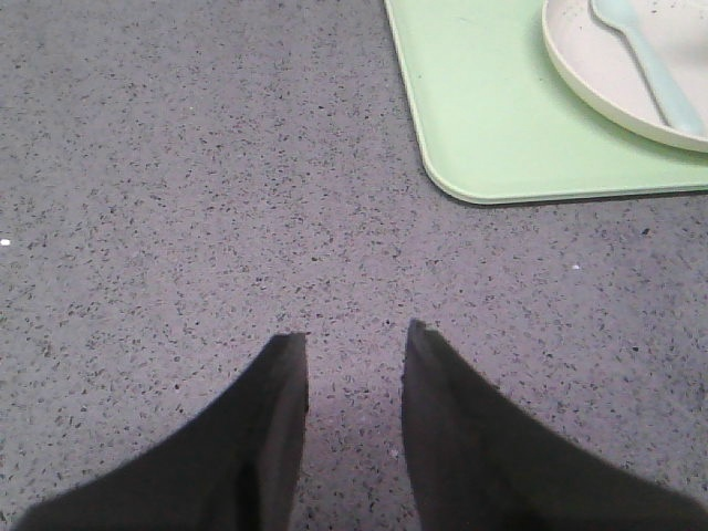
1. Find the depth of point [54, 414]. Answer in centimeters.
24.4 centimeters
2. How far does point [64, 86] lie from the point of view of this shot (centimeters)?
35.7 centimeters
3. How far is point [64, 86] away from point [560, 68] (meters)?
0.325 meters
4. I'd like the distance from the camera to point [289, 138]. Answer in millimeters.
342 millimeters
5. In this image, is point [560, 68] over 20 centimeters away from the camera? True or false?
True
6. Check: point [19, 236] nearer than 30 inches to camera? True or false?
True
